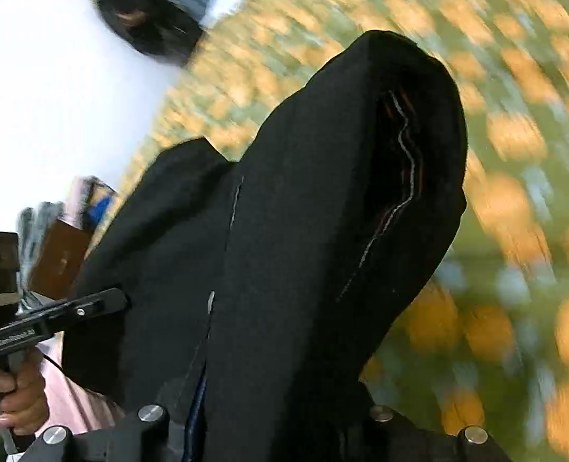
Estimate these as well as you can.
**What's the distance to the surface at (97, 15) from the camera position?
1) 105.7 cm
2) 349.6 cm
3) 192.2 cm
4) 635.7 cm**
3)

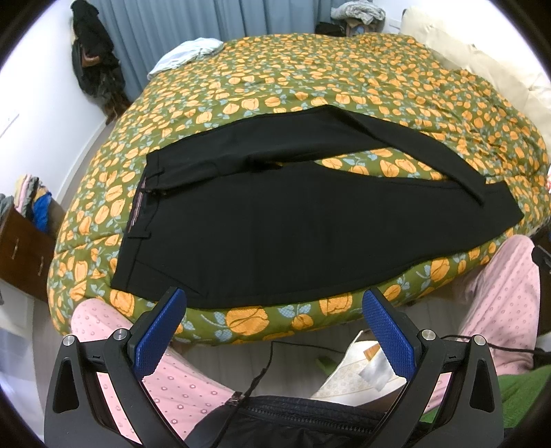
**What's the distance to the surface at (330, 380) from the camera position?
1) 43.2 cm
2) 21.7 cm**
2)

